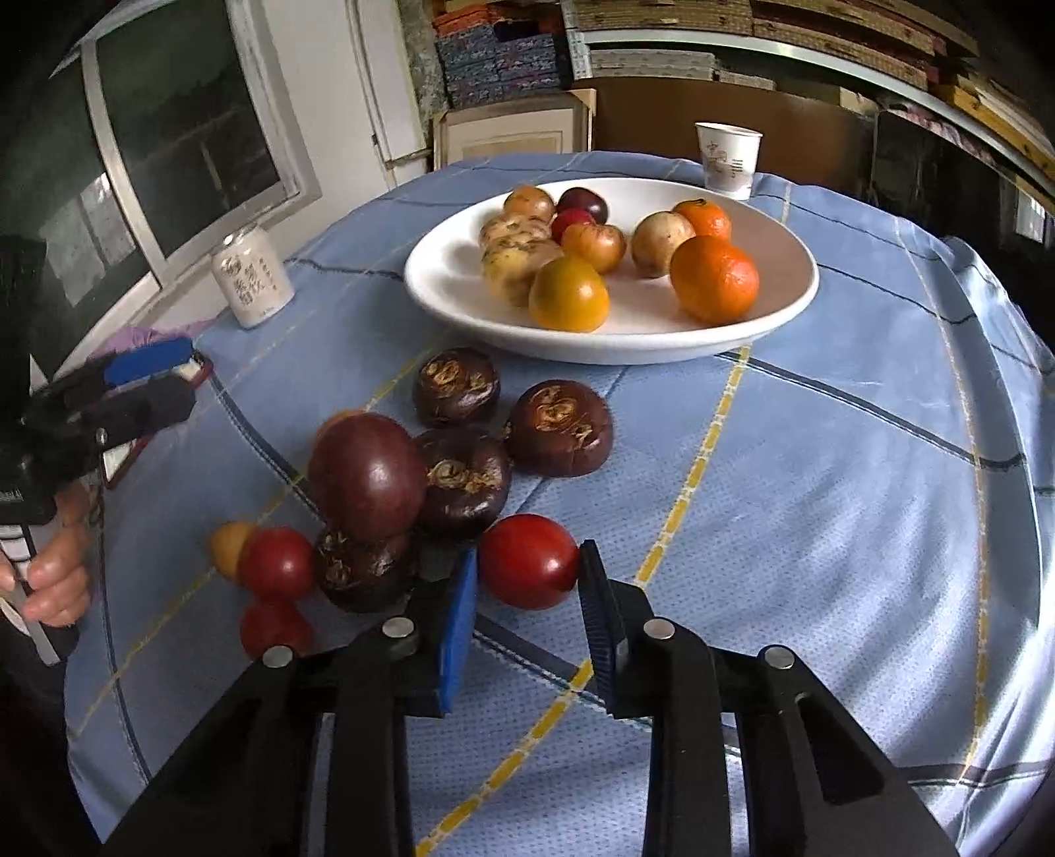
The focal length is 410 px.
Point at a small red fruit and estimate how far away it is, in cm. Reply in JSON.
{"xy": [529, 561], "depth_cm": 10.9}
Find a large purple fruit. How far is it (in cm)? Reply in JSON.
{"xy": [368, 475], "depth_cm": 10.8}
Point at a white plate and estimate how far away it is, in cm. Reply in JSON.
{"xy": [779, 310], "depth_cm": 14.5}
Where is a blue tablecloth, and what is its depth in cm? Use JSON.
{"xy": [825, 475], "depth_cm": 13.5}
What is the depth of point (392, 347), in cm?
23.3
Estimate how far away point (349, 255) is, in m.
0.364
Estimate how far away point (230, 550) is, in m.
0.129
